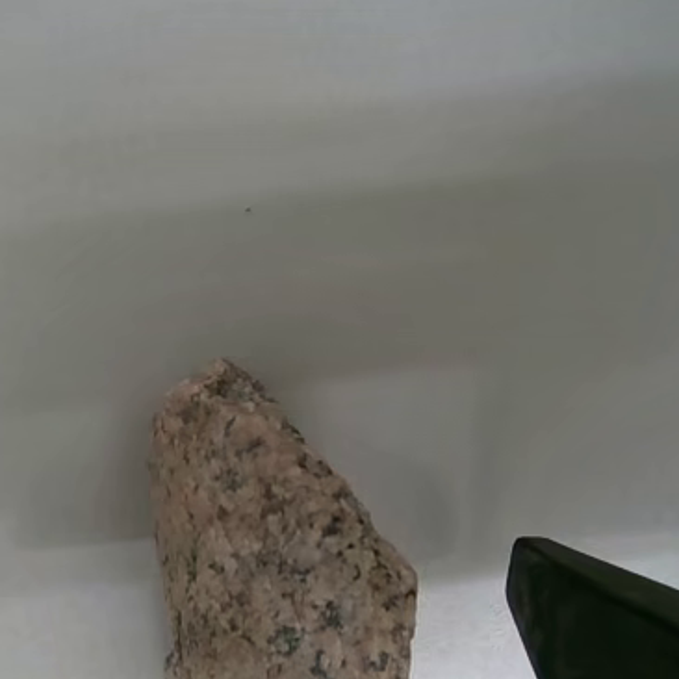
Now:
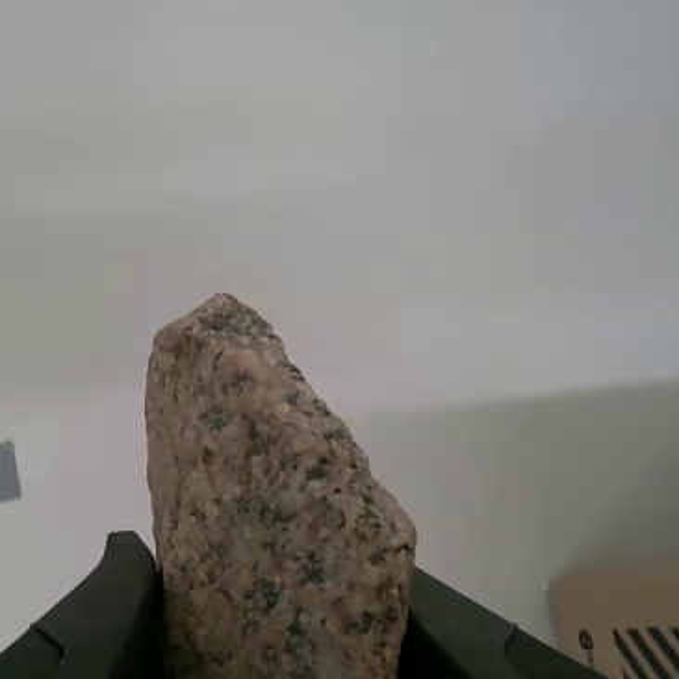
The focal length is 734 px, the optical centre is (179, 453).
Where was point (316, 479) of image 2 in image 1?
moved
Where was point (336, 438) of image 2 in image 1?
moved
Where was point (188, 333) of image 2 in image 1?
moved
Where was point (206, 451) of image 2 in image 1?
moved
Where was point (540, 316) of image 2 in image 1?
out of view
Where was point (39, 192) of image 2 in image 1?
out of view
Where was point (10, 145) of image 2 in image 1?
out of view
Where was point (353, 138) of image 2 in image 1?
out of view
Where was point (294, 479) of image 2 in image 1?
moved
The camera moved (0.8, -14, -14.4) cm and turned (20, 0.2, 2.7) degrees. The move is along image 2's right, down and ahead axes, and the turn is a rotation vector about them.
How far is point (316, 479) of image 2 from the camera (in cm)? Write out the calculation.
Match in image 1: it moved, so can't triangulate
Depth by eye: about 7.6 cm
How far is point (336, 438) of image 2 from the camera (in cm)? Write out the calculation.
Match in image 1: it moved, so can't triangulate
Depth by eye: about 7.9 cm
